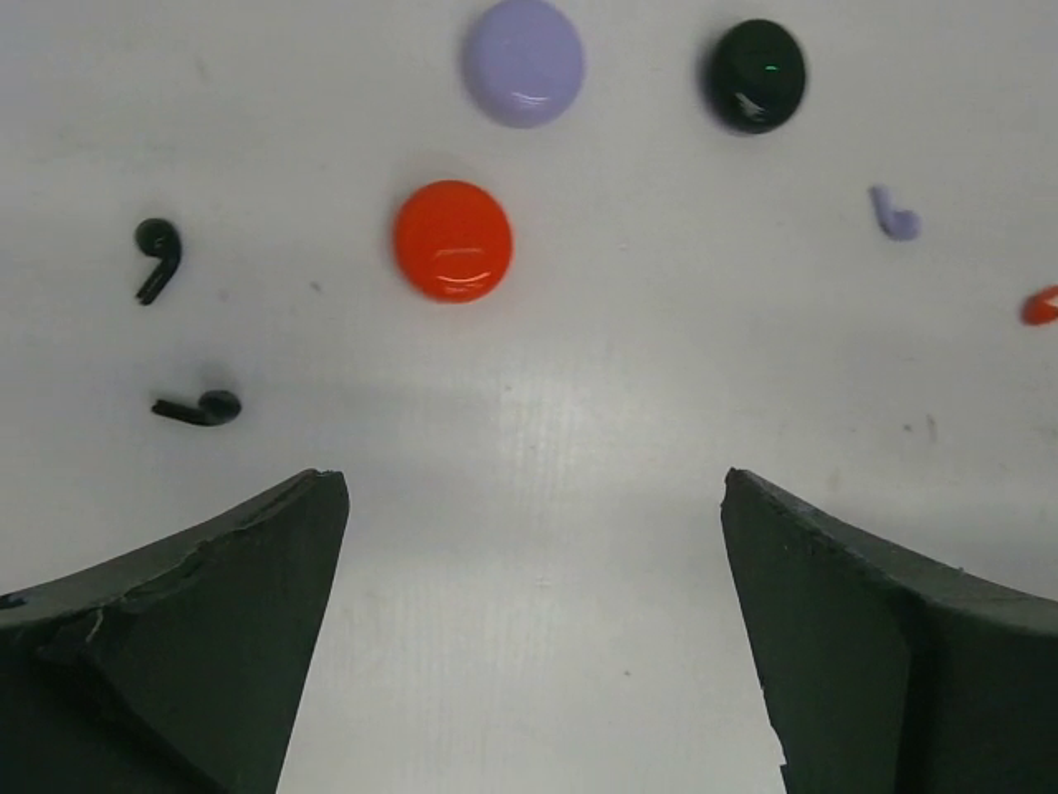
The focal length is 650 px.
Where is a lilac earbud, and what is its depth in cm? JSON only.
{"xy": [895, 215], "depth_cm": 32.8}
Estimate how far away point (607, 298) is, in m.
0.293
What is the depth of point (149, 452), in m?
0.247
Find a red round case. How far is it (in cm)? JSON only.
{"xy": [453, 242], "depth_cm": 25.5}
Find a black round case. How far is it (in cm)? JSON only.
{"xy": [756, 73], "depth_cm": 28.6}
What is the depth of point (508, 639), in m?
0.289
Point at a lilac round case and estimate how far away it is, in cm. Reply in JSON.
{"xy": [523, 62], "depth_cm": 26.0}
